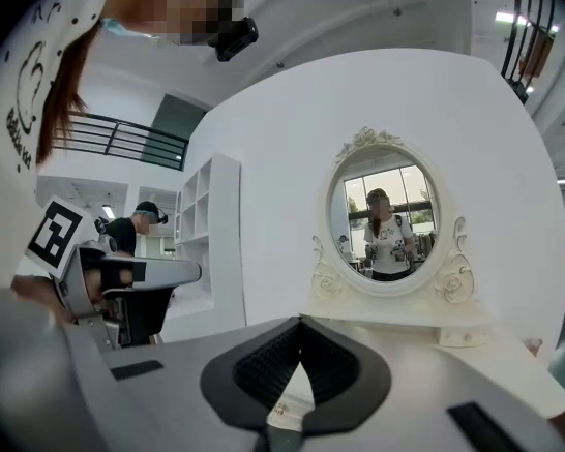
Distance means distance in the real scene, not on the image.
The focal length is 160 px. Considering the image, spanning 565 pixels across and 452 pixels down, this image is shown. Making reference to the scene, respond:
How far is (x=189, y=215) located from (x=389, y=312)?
179.1 cm

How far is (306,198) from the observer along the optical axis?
825mm

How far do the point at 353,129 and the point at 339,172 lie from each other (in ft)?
0.801

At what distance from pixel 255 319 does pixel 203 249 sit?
99.4cm

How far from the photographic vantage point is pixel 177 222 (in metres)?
1.680

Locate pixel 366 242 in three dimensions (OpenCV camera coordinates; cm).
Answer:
(34.9, 6.6, 59.0)

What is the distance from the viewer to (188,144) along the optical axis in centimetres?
303.0

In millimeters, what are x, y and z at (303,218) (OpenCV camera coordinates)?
(112, -39, 827)

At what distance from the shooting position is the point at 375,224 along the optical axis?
22.70 inches

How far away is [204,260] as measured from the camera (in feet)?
5.321

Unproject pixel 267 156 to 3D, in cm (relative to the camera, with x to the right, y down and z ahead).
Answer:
(-11.3, -50.0, 109.4)

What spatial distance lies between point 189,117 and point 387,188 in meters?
4.769

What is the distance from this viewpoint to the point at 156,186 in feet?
8.437

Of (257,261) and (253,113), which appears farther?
(253,113)

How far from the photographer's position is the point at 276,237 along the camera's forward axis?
95.6 cm

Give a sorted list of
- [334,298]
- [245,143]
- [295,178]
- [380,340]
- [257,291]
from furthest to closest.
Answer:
[245,143]
[257,291]
[295,178]
[334,298]
[380,340]

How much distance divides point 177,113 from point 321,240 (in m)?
4.686

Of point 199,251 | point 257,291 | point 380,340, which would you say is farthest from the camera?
point 199,251

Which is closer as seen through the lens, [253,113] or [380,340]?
[380,340]

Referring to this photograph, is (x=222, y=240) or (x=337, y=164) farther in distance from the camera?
(x=222, y=240)

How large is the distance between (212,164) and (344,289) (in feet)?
4.008

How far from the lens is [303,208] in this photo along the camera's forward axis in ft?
2.730

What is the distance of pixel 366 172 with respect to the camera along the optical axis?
61.5 cm
